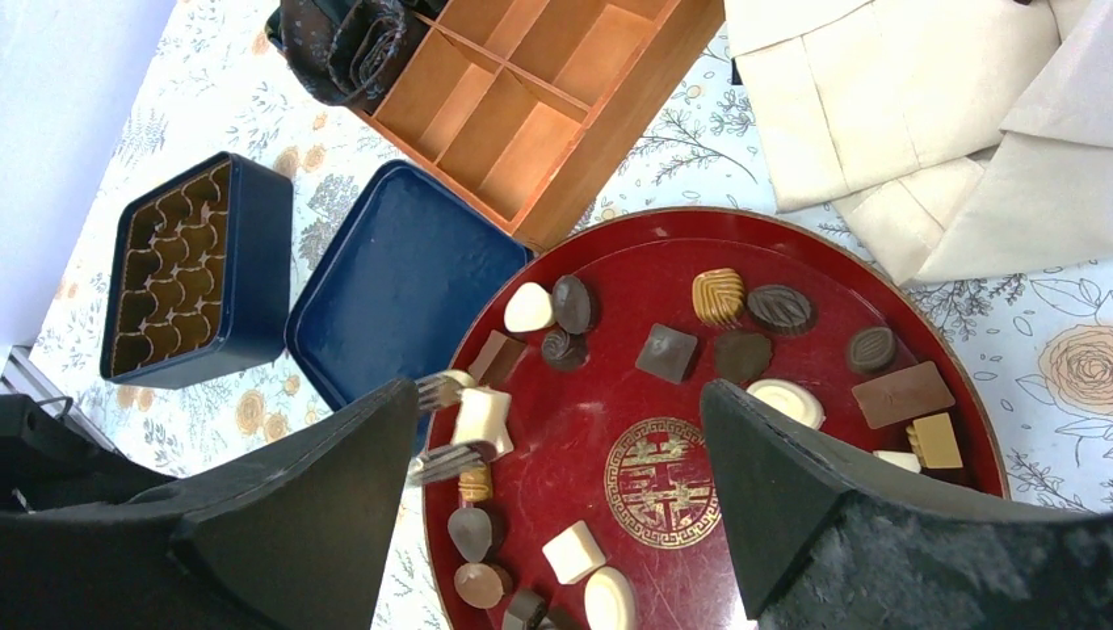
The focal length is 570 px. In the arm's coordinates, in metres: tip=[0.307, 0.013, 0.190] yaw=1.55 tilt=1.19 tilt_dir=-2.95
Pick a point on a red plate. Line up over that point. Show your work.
Red plate: at (586, 429)
Where the gripper would land: (717, 431)
Offset right in the image ≈ -0.078 m
Offset up in the image ≈ 0.003 m
Image right, in the arm's axes = (cos(yaw), sin(yaw)) = (cos(1.55), sin(1.55)) = (0.021, 1.000)
Image up, in the arm's axes = (-sin(yaw), cos(yaw)) = (-1.000, 0.021)
Move = offset right × image right + offset up × image up = -0.078 × (0.021, 1.000) + 0.003 × (-1.000, 0.021) = (-0.005, -0.078) m
Goal = tip + move = (0.307, 0.013) + (-0.005, -0.078) = (0.302, -0.065) m
Distance to move = √((-0.005)² + (-0.078)²) = 0.078 m
Lined up already (within 0.02 m)? 0.078 ≥ 0.02, so no
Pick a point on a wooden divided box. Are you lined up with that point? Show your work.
Wooden divided box: at (546, 99)
Where the gripper would land: (717, 431)
Offset right in the image ≈ -0.093 m
Offset up in the image ≈ 0.221 m
Image right, in the arm's axes = (cos(yaw), sin(yaw)) = (cos(1.55), sin(1.55)) = (0.021, 1.000)
Image up, in the arm's axes = (-sin(yaw), cos(yaw)) = (-1.000, 0.021)
Move = offset right × image right + offset up × image up = -0.093 × (0.021, 1.000) + 0.221 × (-1.000, 0.021) = (-0.223, -0.088) m
Goal = tip + move = (0.307, 0.013) + (-0.223, -0.088) = (0.084, -0.075) m
Distance to move = √((-0.223)² + (-0.088)²) = 0.240 m
Lined up (within 0.02 m)? 0.240 ≥ 0.02, so no
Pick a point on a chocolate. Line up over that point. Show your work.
Chocolate: at (906, 394)
Where the gripper would land: (717, 431)
Offset right in the image ≈ 0.089 m
Offset up in the image ≈ 0.013 m
Image right, in the arm's axes = (cos(yaw), sin(yaw)) = (cos(1.55), sin(1.55)) = (0.021, 1.000)
Image up, in the arm's axes = (-sin(yaw), cos(yaw)) = (-1.000, 0.021)
Move = offset right × image right + offset up × image up = 0.089 × (0.021, 1.000) + 0.013 × (-1.000, 0.021) = (-0.011, 0.089) m
Goal = tip + move = (0.307, 0.013) + (-0.011, 0.089) = (0.296, 0.102) m
Distance to move = √((-0.011)² + 0.089²) = 0.090 m
Lined up already (within 0.02 m)? 0.090 ≥ 0.02, so no
